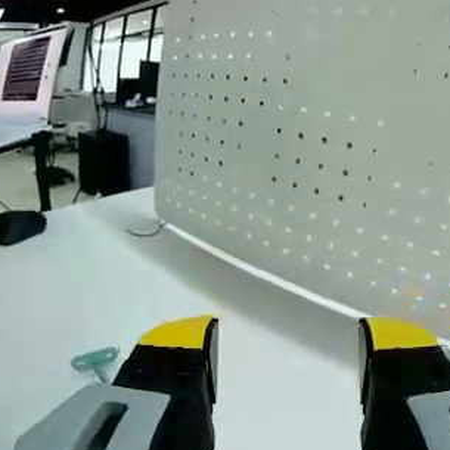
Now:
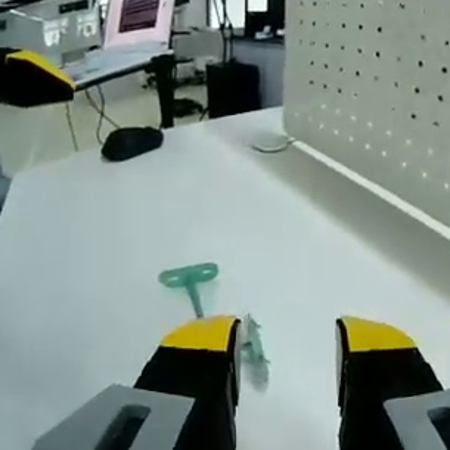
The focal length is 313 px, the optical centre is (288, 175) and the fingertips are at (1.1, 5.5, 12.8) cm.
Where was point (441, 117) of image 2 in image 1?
[301, 201]
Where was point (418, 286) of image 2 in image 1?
[312, 354]
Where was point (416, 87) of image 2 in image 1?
[276, 176]
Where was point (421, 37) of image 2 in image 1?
[280, 131]
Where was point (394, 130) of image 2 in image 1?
[257, 214]
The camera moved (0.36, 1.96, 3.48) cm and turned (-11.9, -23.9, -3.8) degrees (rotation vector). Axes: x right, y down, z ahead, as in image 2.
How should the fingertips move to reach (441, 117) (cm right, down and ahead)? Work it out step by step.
Match in image 1: (301, 201)
Lens distortion: too large to triangulate
Estimated depth ≈ 25.1 cm
Right of the camera ≈ 13.7 cm
Down from the camera ≈ -5.2 cm
From the fingertips = (right, down, depth) − fingertips = (13.7, -5.2, 25.1) − (1.1, 5.5, 12.8) = (12.6, -10.7, 12.3) cm
Between the fingers? no
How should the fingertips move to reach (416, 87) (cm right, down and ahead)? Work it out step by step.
Match in image 1: (276, 176)
Lens distortion: too large to triangulate
Estimated depth ≈ 26.5 cm
Right of the camera ≈ 11.9 cm
Down from the camera ≈ -8.1 cm
From the fingertips = (right, down, depth) − fingertips = (11.9, -8.1, 26.5) − (1.1, 5.5, 12.8) = (10.8, -13.6, 13.7) cm
Between the fingers? no
